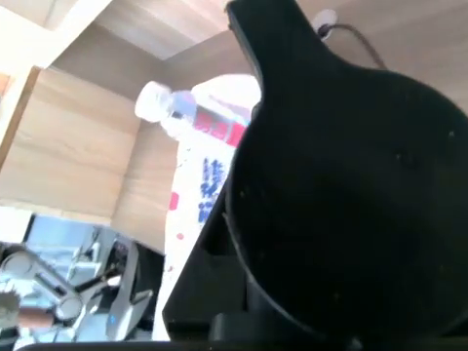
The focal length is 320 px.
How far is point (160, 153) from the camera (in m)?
0.731
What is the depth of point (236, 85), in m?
0.397
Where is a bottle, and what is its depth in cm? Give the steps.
Location: (170, 107)
Opposite edges: (180, 137), (196, 102)
Size in pixels = sqrt((196 - 180)^2 + (137 - 102)^2) = 38 px
Real size: about 4.4 cm
Distance from the camera = focal length * real size / size in pixels = 320 * 4.4 / 38 = 37.1 cm
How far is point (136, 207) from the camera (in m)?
0.745
